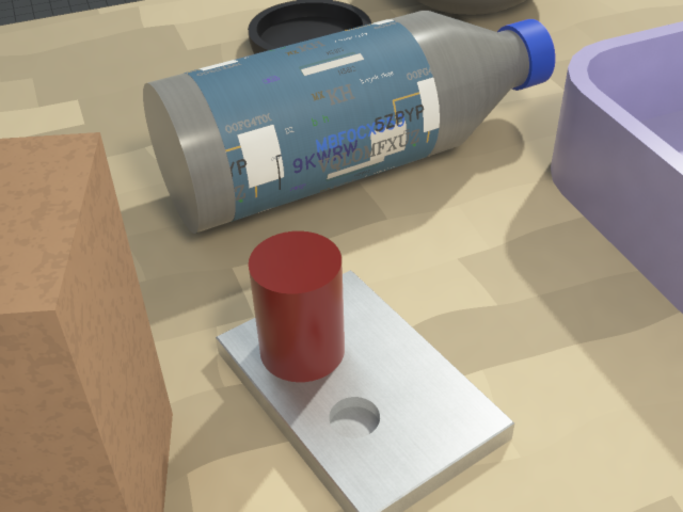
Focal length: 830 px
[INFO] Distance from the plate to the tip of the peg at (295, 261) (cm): 4 centimeters
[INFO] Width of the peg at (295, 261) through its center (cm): 3 centimeters
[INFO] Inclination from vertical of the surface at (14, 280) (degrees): 90 deg
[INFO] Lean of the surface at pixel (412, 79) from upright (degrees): 41 deg
